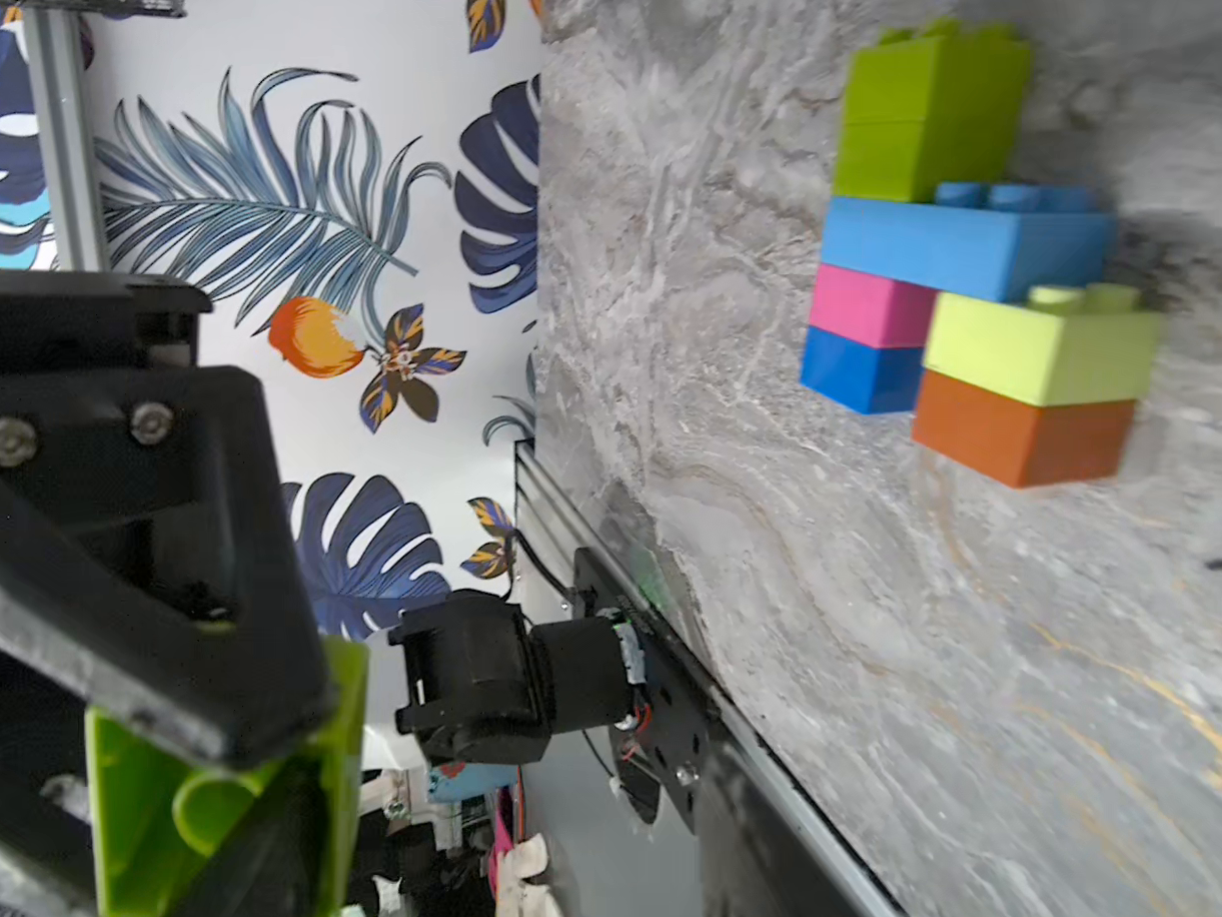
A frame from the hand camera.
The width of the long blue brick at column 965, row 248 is 0.03 m.
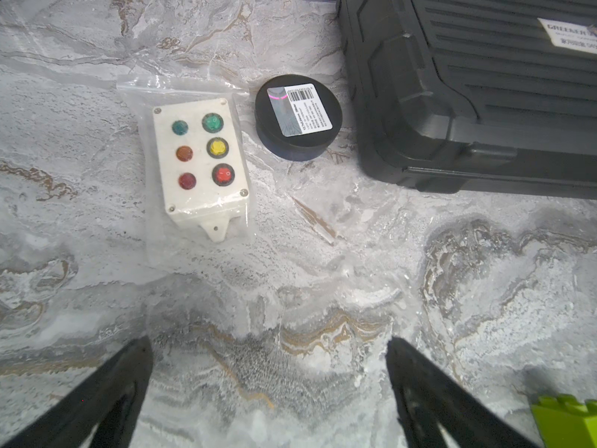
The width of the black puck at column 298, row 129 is 0.08 m.
